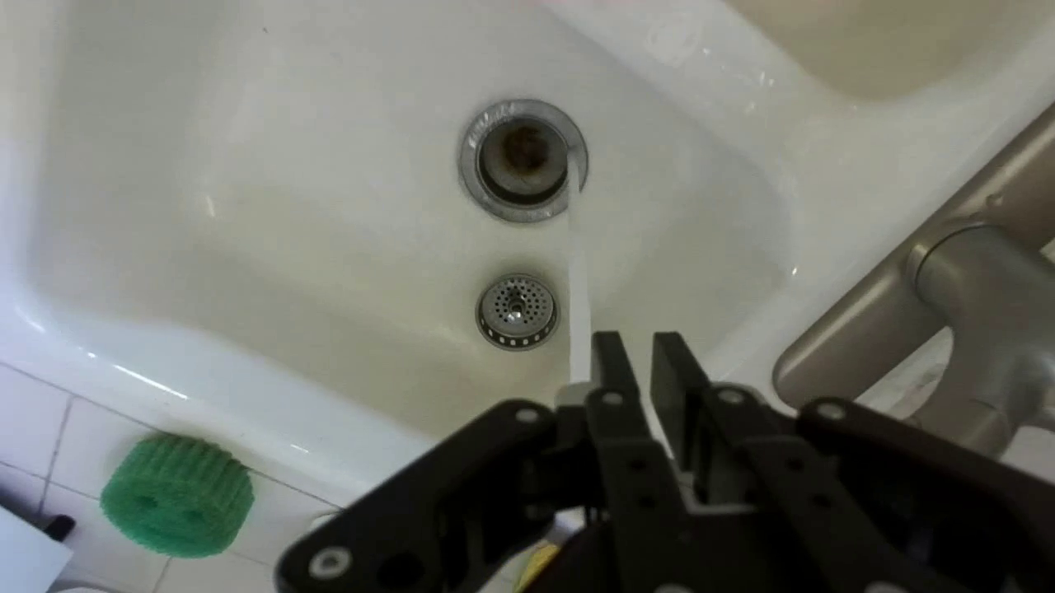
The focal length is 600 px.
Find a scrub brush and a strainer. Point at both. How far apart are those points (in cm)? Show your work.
Scrub brush: pixel (177, 495), depth ≈ 44.0 cm
Strainer: pixel (517, 305), depth ≈ 60.9 cm
Gap across the image ≈ 27.8 cm
Depth gap = 60.9 - 44.0 = 16.9 cm
Distance = √(gap across the image² + depth gap²) = √(27.8² + 16.9²) = 32.5 cm
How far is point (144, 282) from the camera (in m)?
0.49
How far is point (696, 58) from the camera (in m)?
0.34
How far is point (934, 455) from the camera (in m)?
0.11
